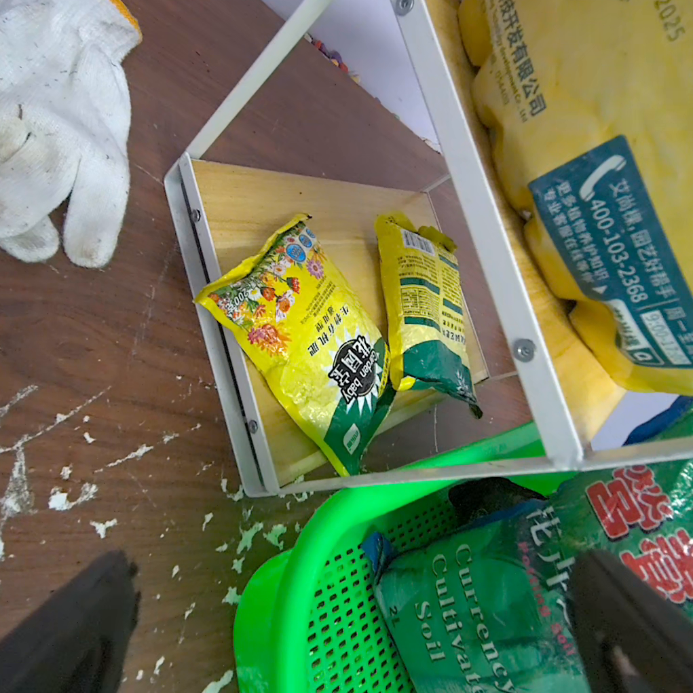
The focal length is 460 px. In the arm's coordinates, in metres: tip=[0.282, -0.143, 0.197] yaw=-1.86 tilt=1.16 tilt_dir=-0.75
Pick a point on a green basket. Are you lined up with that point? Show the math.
Green basket: pixel (320, 667)
Going straight down, the gripper lands at: (60, 578)
Offset right in the image ≈ 0.152 m
Offset up in the image ≈ -0.044 m
Image right, in the arm's axes = (cos(yaw), sin(yaw)) = (cos(-1.86), sin(-1.86)) = (-0.285, -0.958)
Image up, in the arm's axes = (-sin(yaw), cos(yaw)) = (0.958, -0.285)
Move = offset right × image right + offset up × image up = 0.152 × (-0.285, -0.958) + (-0.044) × (0.958, -0.285) = (-0.085, -0.133) m
New position = tip + move = (0.282, -0.143) + (-0.085, -0.133) = (0.197, -0.276) m
Distance to move = √((-0.085)² + (-0.133)²) = 0.158 m
Lined up (within 0.02 m)? 0.158 ≥ 0.02, so no
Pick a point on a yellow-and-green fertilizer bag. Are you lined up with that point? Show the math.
Yellow-and-green fertilizer bag: pixel (296, 319)
Going straight down, the gripper lands at: (60, 578)
Offset right in the image ≈ 0.076 m
Offset up in the image ≈ 0.129 m
Image right, in the arm's axes = (cos(yaw), sin(yaw)) = (cos(-1.86), sin(-1.86)) = (-0.285, -0.958)
Image up, in the arm's axes = (-sin(yaw), cos(yaw)) = (0.958, -0.285)
Move = offset right × image right + offset up × image up = 0.076 × (-0.285, -0.958) + 0.129 × (0.958, -0.285) = (0.102, -0.110) m
New position = tip + move = (0.282, -0.143) + (0.102, -0.110) = (0.384, -0.253) m
Distance to move = √(0.102² + (-0.110)²) = 0.150 m
Lined up (within 0.02 m)? 0.150 ≥ 0.02, so no
